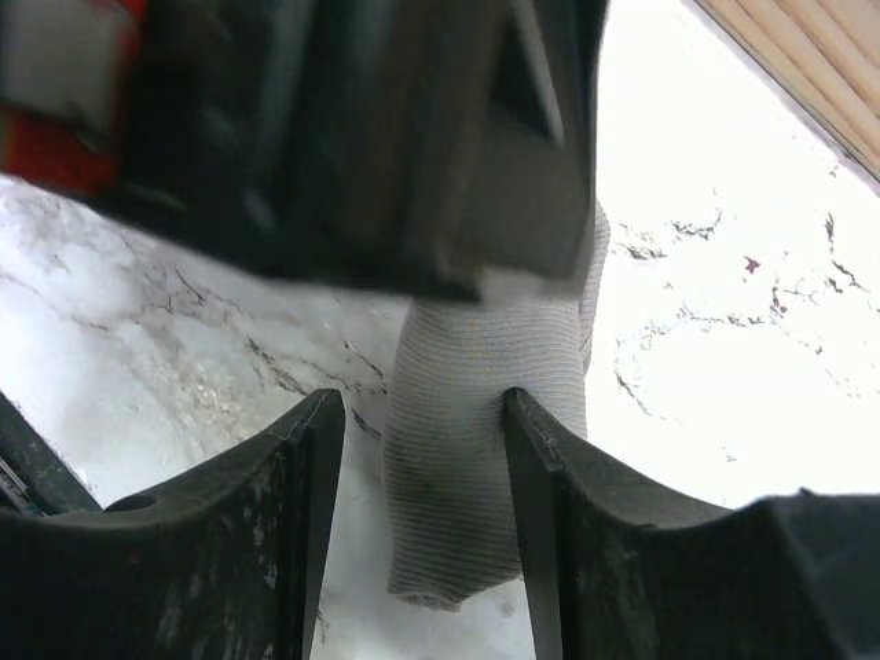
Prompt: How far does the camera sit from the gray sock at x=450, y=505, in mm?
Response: 143 millimetres

